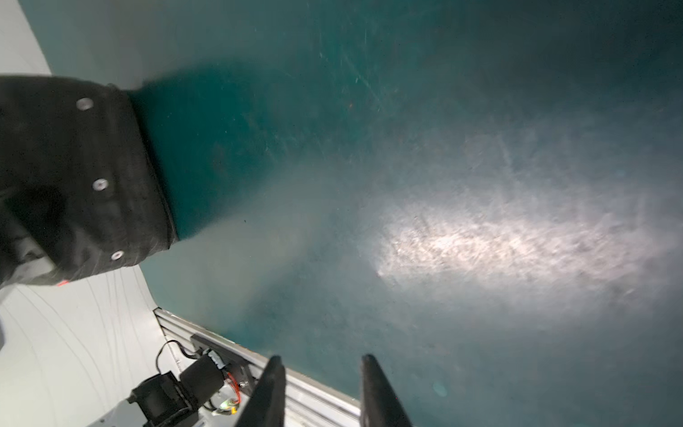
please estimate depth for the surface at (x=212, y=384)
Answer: about 50 cm
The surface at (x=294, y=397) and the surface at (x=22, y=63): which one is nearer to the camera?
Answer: the surface at (x=294, y=397)
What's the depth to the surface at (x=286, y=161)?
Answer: about 25 cm
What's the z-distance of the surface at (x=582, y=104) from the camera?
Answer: about 14 cm
